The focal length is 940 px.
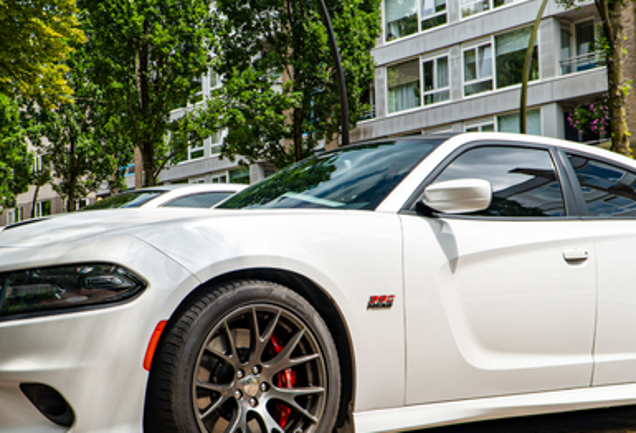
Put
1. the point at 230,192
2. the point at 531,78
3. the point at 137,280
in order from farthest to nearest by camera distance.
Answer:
the point at 531,78 > the point at 230,192 > the point at 137,280

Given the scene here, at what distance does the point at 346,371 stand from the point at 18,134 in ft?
106

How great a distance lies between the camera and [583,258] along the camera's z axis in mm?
4970

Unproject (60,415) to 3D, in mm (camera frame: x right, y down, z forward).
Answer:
(-977, 755, 3525)

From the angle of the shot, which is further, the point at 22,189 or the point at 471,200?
the point at 22,189

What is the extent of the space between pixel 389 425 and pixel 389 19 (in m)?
34.9

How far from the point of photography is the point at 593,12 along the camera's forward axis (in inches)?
1218

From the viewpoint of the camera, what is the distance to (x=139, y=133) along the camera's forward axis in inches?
879

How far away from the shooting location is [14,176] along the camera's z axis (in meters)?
36.8

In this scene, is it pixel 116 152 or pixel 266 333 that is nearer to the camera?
pixel 266 333

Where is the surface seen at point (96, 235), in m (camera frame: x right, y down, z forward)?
(-0.89, 0.08, 3.74)

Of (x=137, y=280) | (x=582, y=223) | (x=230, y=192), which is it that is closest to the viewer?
(x=137, y=280)

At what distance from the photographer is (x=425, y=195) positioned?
14.3 feet

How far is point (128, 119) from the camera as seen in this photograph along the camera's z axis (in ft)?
74.2

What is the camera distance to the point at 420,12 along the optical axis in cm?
3625

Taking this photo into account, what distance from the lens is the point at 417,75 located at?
36372 mm

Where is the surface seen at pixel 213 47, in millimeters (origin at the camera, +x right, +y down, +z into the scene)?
(-2599, -4224, 23443)

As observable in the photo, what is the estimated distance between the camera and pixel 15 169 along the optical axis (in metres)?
36.7

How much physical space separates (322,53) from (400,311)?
20.7 meters

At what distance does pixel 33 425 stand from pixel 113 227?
86 cm

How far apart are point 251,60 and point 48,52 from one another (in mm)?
5256

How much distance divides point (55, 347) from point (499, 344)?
2.15 meters

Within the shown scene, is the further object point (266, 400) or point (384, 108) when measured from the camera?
point (384, 108)
